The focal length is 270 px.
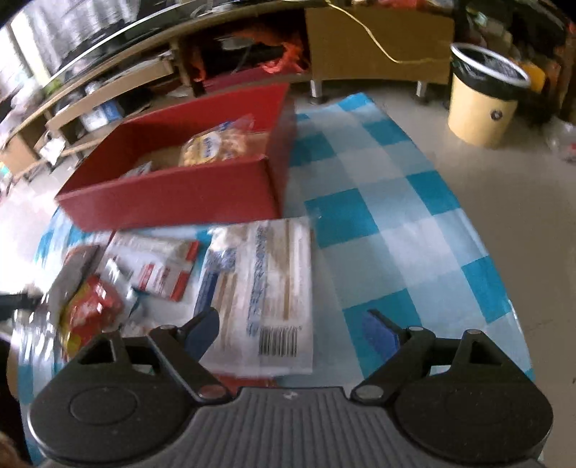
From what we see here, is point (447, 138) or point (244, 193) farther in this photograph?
point (447, 138)

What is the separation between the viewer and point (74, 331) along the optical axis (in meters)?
0.182

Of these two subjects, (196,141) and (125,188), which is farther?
(196,141)

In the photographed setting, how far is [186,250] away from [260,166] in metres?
0.111

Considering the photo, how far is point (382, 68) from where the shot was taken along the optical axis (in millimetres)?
621

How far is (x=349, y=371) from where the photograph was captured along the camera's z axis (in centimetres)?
17.6

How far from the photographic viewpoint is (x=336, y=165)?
282 mm

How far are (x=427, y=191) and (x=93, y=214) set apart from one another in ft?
1.223

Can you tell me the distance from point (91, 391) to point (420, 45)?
883mm

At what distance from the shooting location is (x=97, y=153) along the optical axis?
298mm

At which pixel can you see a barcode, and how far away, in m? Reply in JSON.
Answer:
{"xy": [278, 342], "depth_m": 0.161}

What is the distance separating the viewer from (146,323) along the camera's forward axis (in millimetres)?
202

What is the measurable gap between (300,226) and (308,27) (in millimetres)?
660

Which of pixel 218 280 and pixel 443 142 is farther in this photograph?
pixel 443 142

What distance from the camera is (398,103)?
797 mm

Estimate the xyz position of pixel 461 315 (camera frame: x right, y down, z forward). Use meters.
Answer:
(0.138, 0.053, 0.180)

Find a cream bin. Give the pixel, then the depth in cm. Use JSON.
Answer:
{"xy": [482, 104], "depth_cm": 51.3}

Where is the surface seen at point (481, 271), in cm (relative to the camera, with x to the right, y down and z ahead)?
(16.9, 1.9, 19.3)

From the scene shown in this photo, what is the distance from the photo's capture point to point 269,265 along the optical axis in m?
0.202
